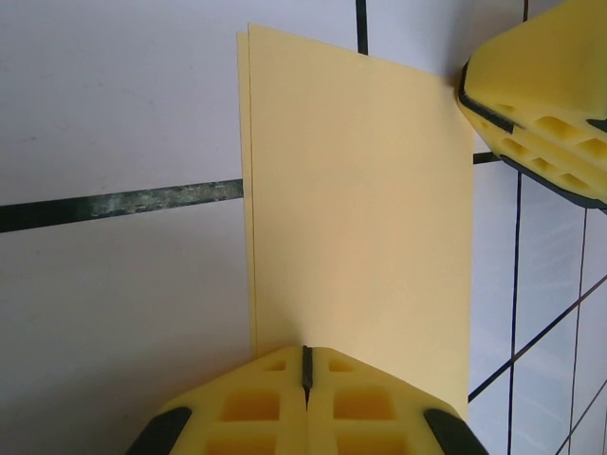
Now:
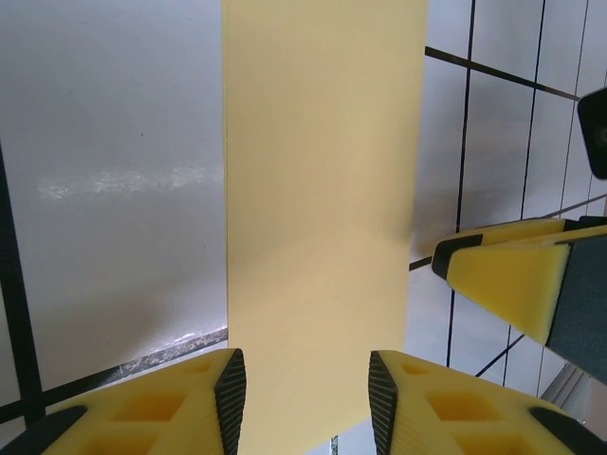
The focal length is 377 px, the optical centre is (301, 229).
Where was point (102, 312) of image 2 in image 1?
out of view
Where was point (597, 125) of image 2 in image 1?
out of view
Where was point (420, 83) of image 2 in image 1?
[468, 199]
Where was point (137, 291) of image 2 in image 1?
out of view
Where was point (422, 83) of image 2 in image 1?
[470, 198]
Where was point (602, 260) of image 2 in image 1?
out of view
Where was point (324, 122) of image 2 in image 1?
[358, 295]
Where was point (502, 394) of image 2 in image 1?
on the gripper
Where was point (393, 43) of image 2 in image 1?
[435, 167]
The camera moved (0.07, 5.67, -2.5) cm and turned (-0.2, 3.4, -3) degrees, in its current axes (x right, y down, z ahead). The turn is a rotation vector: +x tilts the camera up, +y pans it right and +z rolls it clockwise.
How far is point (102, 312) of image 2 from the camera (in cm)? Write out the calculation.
In image 1: out of view, so can't triangulate
Depth by eye ≈ 9.2 cm
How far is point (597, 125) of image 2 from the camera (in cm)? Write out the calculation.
In image 1: out of view, so can't triangulate
Depth by eye ≈ 16.5 cm
